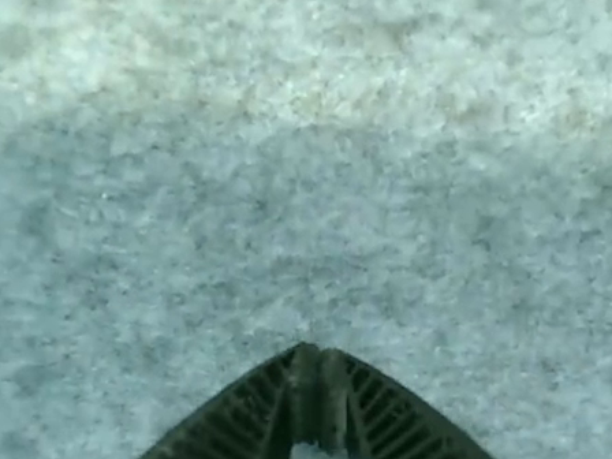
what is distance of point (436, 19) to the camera About 11 cm from the camera.
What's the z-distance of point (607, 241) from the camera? Roughly 12 cm.
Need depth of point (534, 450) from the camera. Around 12 cm.
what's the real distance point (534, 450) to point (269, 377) Just about 6 cm.
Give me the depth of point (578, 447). Around 12 cm.
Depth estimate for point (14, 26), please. Looks like 12 cm.
